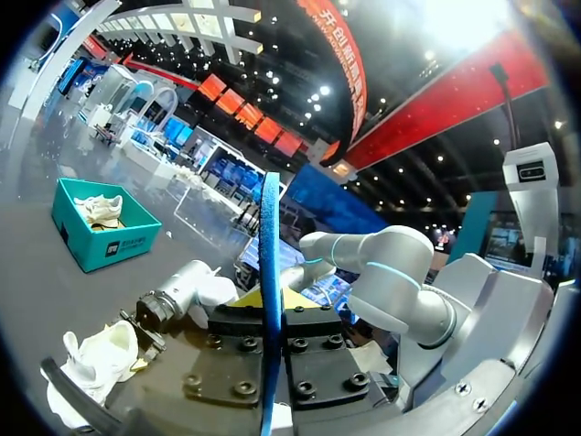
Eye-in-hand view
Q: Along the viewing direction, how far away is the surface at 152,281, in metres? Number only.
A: 0.52
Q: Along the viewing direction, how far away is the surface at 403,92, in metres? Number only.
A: 3.26
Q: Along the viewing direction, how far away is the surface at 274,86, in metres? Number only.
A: 5.46
